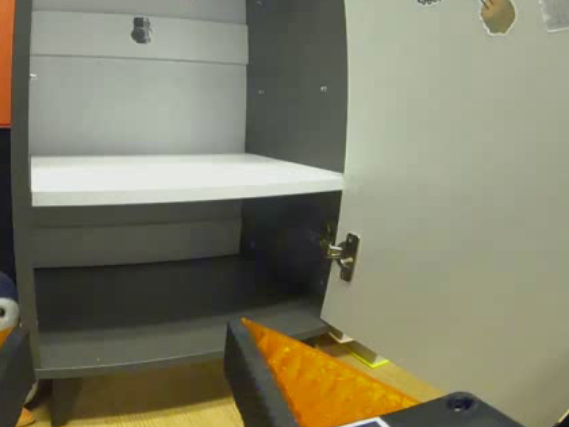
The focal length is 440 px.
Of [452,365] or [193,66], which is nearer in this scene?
[452,365]

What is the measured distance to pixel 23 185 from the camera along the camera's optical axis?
30.8 cm

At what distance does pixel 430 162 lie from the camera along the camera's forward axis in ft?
1.33

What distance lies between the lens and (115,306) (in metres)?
0.53

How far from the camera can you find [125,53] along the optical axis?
594mm

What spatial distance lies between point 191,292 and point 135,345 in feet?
0.52

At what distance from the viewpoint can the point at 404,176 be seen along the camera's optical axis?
435 mm

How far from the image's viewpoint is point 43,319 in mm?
456

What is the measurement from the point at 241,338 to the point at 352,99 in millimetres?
399

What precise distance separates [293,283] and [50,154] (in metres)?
0.42

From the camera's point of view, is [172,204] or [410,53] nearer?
[410,53]

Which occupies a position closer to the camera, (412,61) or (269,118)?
(412,61)

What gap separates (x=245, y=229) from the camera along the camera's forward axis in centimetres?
75.0

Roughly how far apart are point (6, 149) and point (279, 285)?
552mm

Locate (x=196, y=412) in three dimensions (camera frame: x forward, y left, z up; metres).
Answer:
(0.532, 0.091, -0.310)

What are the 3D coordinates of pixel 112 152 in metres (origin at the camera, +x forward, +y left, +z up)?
(0.632, 0.264, 0.106)

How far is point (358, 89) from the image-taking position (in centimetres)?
47.3
